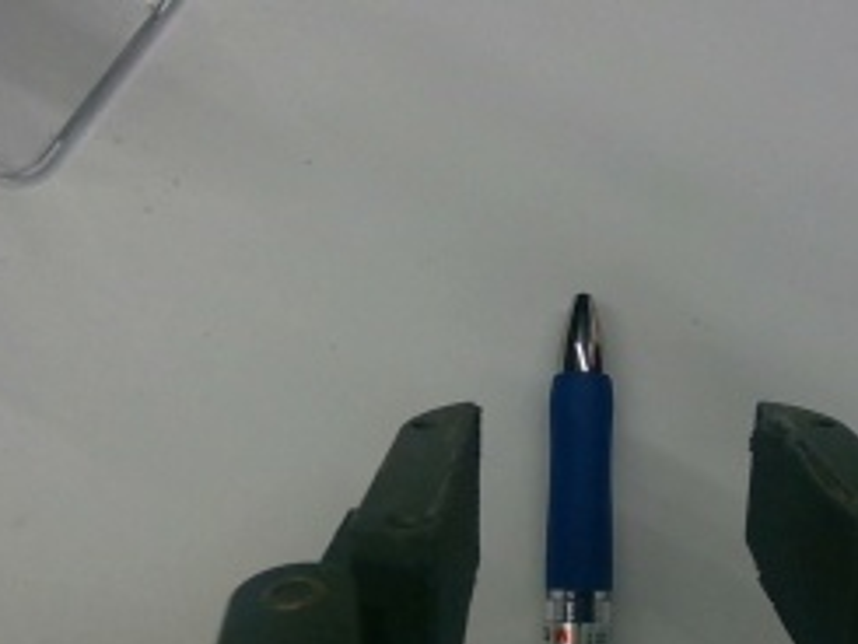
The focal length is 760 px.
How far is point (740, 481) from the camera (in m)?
0.14
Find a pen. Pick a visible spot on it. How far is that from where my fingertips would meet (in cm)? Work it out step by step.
Where the fingertips would meet: pixel (608, 463), depth ≈ 11.2 cm
Pen: pixel (590, 407), depth ≈ 13.6 cm
Forward = object depth − fingertip depth = 13.6 − 11.2 = 2.4 cm
Right of the fingertips ≈ -0.1 cm
Down from the fingertips ≈ -0.8 cm
Distance = √(forward² + right² + down²) = √(2.4² + (-0.1)² + (-0.8)²) = 2.5 cm
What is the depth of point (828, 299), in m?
0.15
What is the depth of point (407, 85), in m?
0.16
